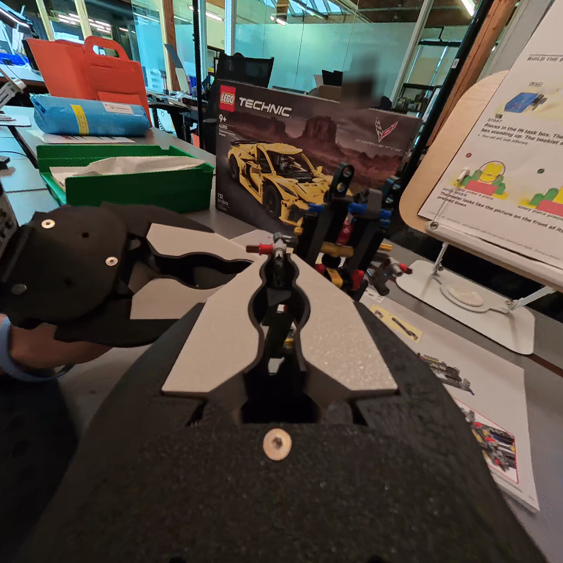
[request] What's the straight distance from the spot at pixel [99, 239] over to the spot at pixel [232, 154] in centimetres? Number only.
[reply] 45.0
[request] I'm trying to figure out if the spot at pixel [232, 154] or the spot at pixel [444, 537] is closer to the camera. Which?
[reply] spot at pixel [444, 537]
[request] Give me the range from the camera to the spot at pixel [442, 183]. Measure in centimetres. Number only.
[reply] 37.5
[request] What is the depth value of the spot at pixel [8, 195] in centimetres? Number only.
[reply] 50.4
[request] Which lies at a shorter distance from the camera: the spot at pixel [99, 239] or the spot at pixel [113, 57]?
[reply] spot at pixel [99, 239]
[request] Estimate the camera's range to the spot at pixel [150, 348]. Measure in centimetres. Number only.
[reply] 7.7
